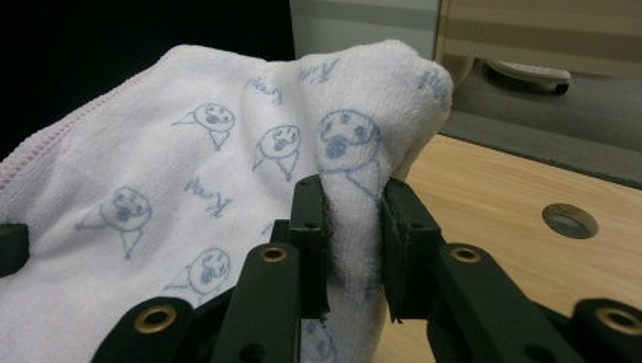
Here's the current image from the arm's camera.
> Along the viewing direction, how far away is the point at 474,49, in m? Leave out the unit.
1.255
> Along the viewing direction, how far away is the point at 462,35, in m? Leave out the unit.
1.247
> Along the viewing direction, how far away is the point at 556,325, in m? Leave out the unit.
0.061
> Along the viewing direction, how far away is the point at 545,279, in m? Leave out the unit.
0.298
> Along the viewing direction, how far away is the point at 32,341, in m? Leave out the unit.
0.101
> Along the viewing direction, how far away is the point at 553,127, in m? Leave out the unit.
1.378
